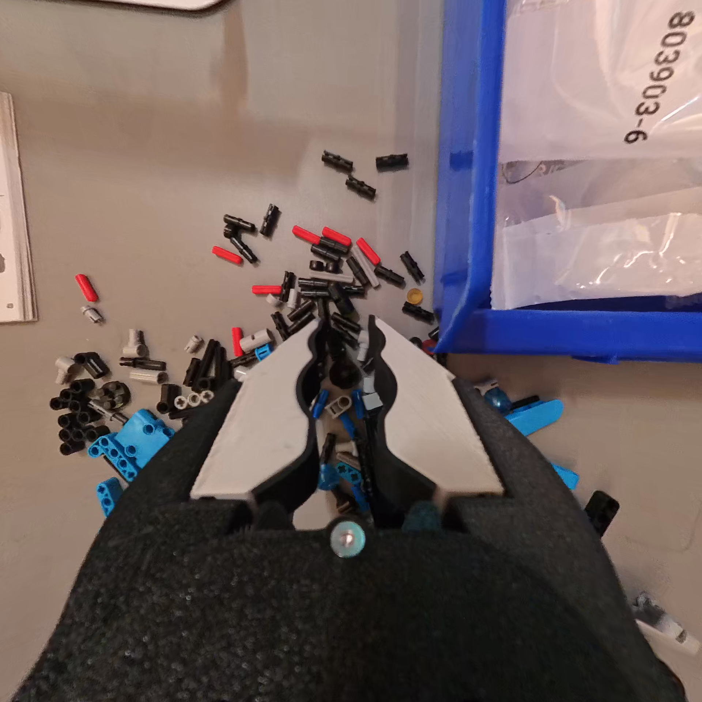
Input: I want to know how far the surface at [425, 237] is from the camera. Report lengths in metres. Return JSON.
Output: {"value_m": 0.154}
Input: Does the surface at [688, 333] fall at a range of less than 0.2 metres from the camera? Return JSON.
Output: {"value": true}
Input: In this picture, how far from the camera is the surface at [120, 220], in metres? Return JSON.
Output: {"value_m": 0.164}
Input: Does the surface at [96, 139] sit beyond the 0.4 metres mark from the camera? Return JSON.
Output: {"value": false}
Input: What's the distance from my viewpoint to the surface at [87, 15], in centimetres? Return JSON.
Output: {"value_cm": 15.9}
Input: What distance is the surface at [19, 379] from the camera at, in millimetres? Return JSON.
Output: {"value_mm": 174}
